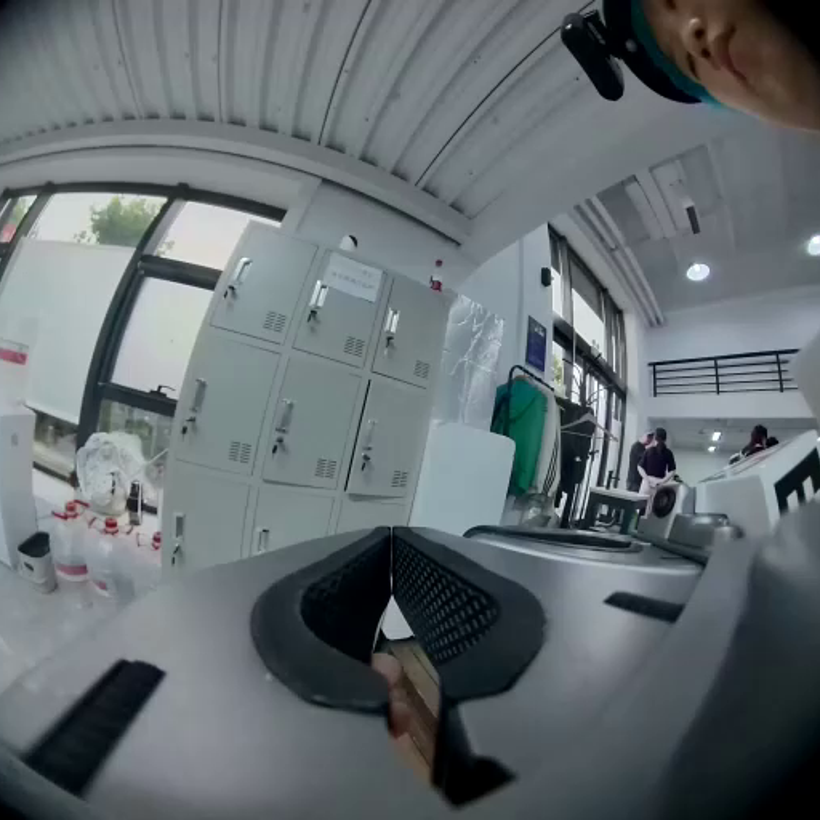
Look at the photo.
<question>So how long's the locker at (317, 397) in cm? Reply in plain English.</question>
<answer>About 42.0 cm.</answer>
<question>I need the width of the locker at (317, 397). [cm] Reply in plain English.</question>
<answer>Roughly 25.5 cm.</answer>
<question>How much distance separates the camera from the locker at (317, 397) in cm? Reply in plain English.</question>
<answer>The depth is 80.2 cm.</answer>
